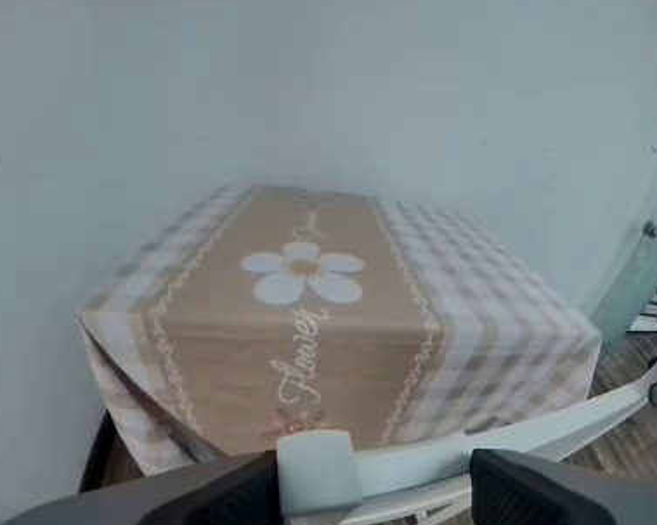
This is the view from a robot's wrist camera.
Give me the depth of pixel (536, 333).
30.1cm
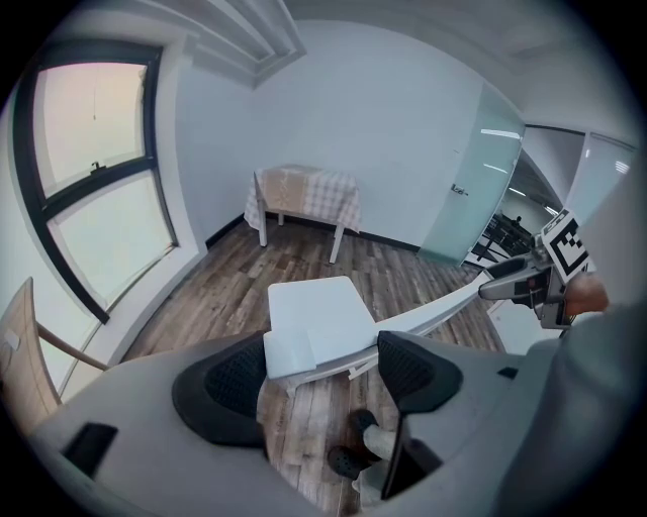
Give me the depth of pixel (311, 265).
143.1cm
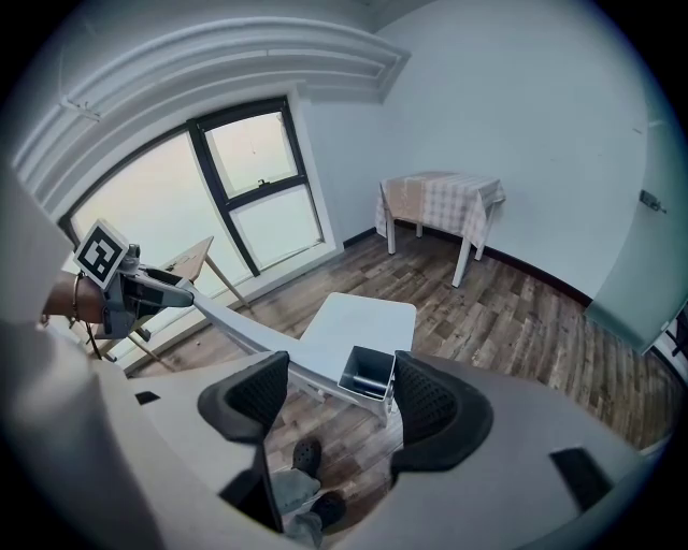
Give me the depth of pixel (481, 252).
128.2cm
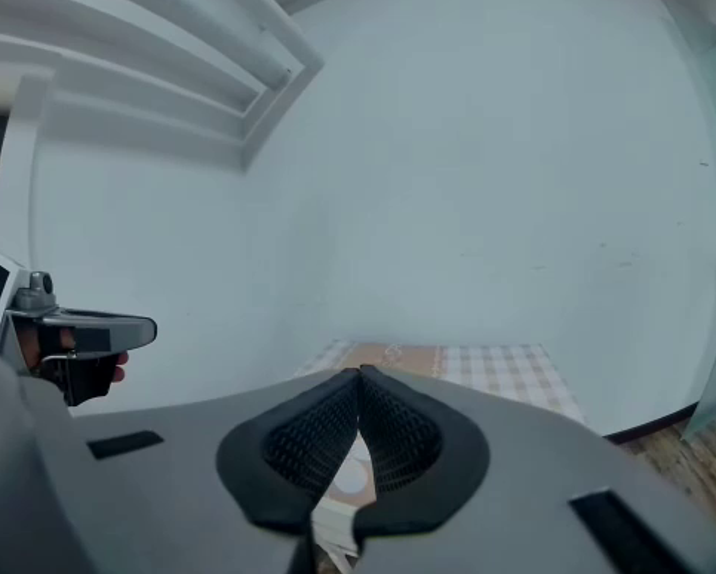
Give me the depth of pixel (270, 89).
86.8cm
